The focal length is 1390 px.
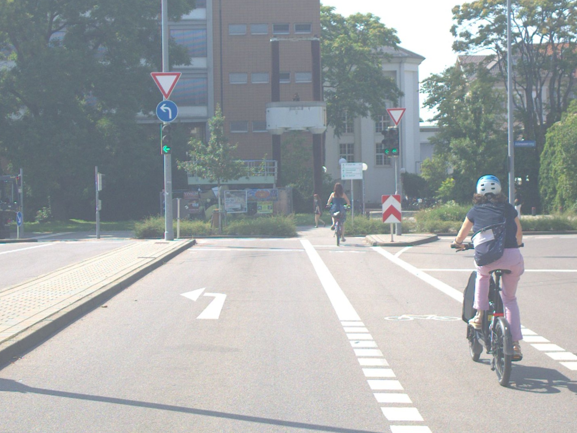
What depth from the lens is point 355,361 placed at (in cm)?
1237

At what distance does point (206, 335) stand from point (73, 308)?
2.18 metres

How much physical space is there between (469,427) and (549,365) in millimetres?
3422

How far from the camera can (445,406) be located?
991 cm

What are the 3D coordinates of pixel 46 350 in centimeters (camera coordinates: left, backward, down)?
(224, -1285, 124)

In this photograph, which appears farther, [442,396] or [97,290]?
[97,290]

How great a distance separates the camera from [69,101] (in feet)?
254

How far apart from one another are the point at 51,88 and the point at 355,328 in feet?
202

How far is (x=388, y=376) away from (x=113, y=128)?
66216mm

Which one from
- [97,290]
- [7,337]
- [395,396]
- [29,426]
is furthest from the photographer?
[97,290]

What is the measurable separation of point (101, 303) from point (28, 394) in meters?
7.03

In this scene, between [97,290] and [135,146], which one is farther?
[135,146]

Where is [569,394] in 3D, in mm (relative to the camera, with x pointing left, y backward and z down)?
(-2142, -10645, 1348)

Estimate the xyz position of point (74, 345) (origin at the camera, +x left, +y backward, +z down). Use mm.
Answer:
(2048, -13275, 1224)

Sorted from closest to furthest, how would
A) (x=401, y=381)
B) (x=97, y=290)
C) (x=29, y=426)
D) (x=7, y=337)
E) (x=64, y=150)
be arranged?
(x=29, y=426) < (x=401, y=381) < (x=7, y=337) < (x=97, y=290) < (x=64, y=150)

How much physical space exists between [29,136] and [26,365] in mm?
64395

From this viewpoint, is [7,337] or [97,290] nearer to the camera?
[7,337]

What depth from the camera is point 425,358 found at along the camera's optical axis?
12.7 m

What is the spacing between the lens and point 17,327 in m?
13.6

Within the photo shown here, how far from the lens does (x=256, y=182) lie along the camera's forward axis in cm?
7609

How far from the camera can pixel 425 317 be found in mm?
16686

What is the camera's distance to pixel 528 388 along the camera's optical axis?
10832mm

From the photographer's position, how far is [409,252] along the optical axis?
32707mm
